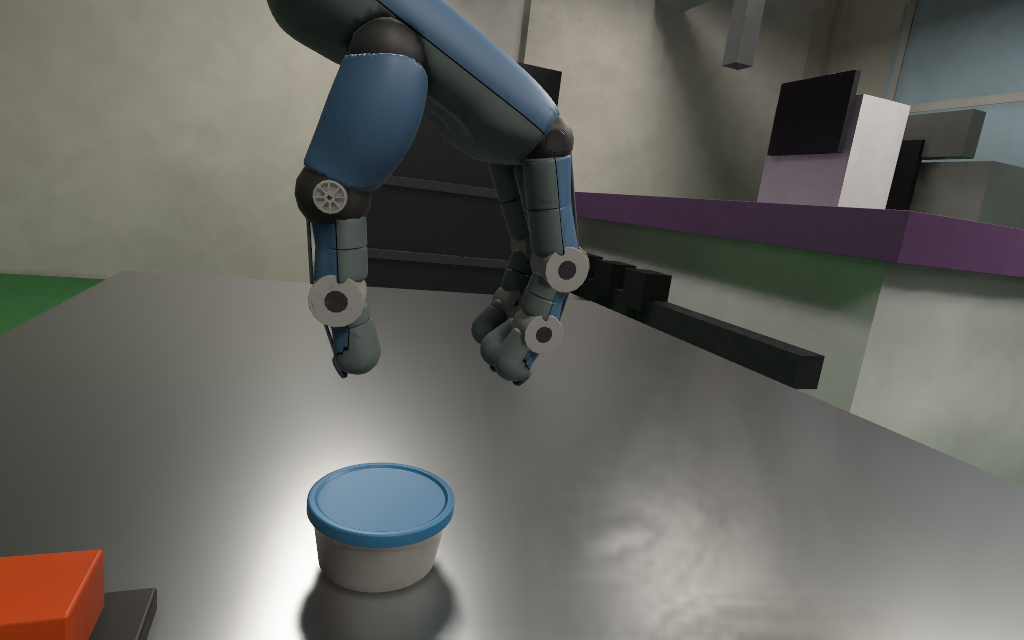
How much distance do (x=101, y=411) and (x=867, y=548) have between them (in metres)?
0.77

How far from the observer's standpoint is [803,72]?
6970mm

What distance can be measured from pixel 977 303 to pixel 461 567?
103.75 inches

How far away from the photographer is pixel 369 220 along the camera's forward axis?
312.7 centimetres

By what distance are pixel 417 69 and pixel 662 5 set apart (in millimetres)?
6654

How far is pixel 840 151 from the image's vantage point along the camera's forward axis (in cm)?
332.5

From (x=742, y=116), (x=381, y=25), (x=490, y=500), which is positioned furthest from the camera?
(x=742, y=116)

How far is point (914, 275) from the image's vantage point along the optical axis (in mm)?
2117

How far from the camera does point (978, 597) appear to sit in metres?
0.47

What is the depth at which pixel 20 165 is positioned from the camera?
4.67 metres

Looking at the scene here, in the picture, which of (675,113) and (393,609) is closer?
(393,609)

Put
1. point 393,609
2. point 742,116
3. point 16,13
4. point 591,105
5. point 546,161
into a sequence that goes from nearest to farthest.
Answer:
point 546,161, point 393,609, point 16,13, point 591,105, point 742,116

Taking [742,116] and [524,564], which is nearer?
[524,564]

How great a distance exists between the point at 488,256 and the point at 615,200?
887mm

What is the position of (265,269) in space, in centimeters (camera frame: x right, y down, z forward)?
(-233.0, -47.7, 545.9)

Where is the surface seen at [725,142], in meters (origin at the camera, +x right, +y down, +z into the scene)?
(2.482, -2.063, 6.712)

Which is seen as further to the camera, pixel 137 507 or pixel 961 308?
pixel 961 308

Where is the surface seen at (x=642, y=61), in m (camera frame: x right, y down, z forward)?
(1.388, -2.749, 6.142)

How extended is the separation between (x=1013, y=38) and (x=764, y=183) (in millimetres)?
3343

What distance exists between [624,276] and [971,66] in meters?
4.68

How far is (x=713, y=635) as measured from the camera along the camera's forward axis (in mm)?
391

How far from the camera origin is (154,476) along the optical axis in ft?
1.64

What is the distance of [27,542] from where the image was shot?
1.304 ft
